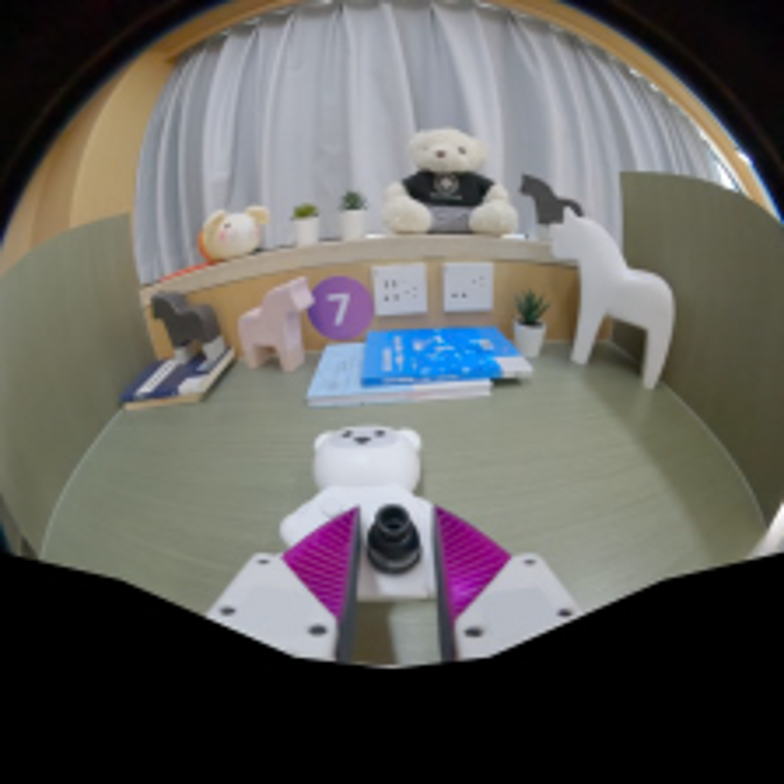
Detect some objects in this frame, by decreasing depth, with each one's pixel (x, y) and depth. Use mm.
- small potted plant: [306, 218], 544 mm
- purple round sign: [341, 306], 513 mm
- small potted plant: [351, 204], 507 mm
- white wall socket: [400, 288], 494 mm
- white wall socket: [467, 285], 490 mm
- cream plush toy: [446, 194], 477 mm
- dark gray horse figurine: [551, 208], 476 mm
- cream plush toy: [225, 236], 475 mm
- small potted plant: [530, 334], 467 mm
- pink horse figurine: [274, 327], 453 mm
- blue book: [453, 351], 450 mm
- dark gray horse figurine: [183, 320], 441 mm
- dark blue book: [162, 383], 436 mm
- light blue book: [337, 376], 435 mm
- white horse figurine: [610, 285], 366 mm
- white teddy bear: [365, 470], 221 mm

